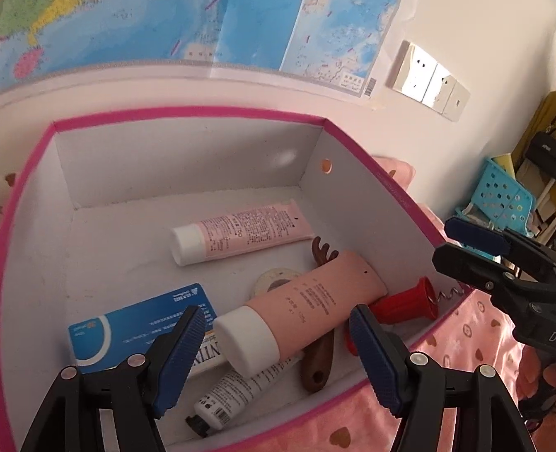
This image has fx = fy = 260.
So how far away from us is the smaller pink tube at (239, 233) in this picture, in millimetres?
221 millimetres.

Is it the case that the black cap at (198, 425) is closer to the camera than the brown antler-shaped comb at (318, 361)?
Yes.

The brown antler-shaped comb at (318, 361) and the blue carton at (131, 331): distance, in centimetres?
13.7 centimetres.

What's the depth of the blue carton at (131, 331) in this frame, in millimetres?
135 millimetres.

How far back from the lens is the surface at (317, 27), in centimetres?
21.9 centimetres.

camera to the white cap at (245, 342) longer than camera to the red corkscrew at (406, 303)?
No.

